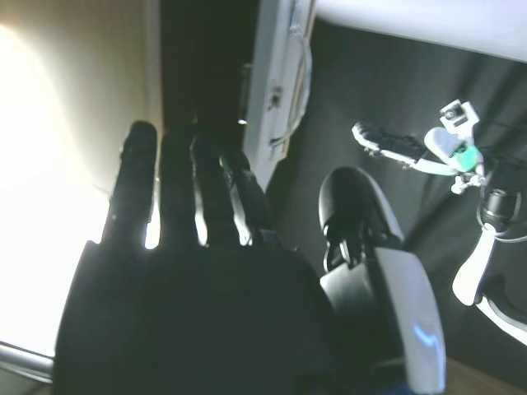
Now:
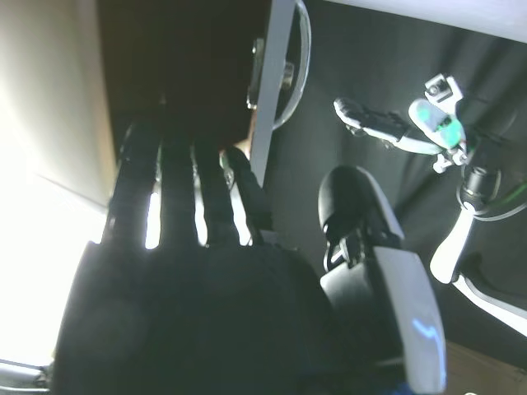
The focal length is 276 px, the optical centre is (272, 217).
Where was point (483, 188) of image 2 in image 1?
[503, 209]
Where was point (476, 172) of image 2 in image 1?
[495, 193]
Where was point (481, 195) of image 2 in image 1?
[501, 216]
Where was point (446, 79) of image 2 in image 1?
[463, 104]
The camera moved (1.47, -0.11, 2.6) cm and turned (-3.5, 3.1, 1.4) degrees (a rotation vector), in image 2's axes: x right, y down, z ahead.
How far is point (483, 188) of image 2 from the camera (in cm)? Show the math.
Match in image 1: (503, 209)
Lens distortion: too large to triangulate
Depth by eye ≈ 49.6 cm
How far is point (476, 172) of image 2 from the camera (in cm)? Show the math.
Match in image 1: (495, 193)
Lens distortion: too large to triangulate
Depth by eye ≈ 48.7 cm
